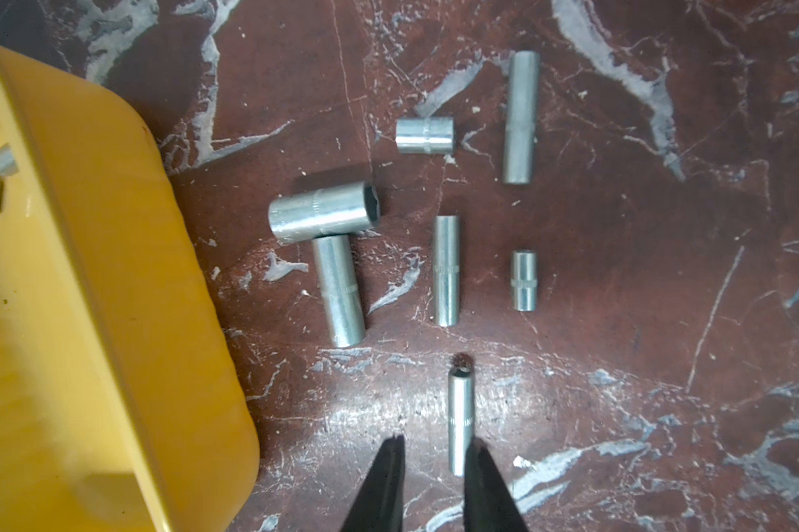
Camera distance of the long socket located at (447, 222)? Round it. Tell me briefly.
It's 6 inches away.
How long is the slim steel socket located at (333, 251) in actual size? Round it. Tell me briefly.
2 inches end to end.
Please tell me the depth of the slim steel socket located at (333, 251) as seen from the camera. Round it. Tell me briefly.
Looks like 6 inches.
